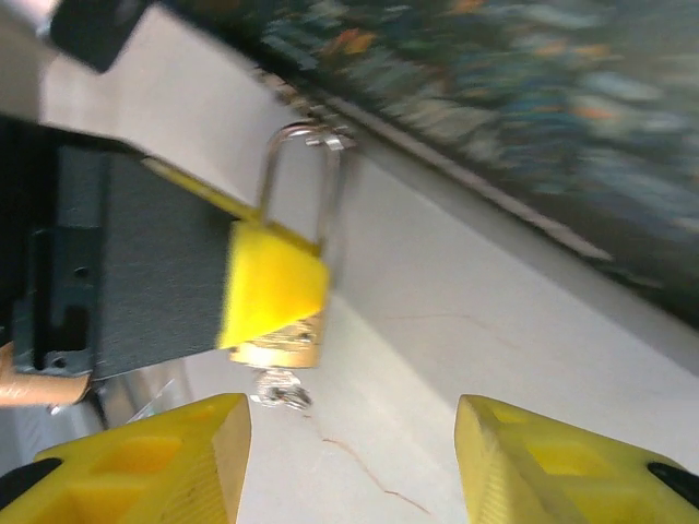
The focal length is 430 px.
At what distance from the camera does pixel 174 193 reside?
4.20 inches

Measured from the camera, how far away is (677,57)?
0.434 ft

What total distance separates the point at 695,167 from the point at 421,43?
0.12 meters

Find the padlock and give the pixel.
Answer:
[275, 347]

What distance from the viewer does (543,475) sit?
0.06 meters

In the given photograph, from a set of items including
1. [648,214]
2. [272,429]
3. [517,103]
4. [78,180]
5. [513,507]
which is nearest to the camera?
[513,507]

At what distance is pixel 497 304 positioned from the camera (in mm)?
145

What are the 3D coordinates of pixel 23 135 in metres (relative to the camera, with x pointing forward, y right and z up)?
(0.099, -0.075, 0.029)

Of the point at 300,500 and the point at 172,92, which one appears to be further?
the point at 172,92

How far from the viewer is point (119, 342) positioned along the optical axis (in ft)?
0.36

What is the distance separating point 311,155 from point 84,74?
0.36 m

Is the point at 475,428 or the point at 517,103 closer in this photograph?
the point at 475,428

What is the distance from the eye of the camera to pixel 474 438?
8.1 centimetres

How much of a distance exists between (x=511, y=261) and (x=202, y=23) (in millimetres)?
295

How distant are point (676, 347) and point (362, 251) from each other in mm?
110

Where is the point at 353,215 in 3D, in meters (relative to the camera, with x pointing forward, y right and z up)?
(0.190, 0.003, 0.020)

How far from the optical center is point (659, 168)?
12.8 cm

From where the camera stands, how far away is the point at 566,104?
14.8 cm
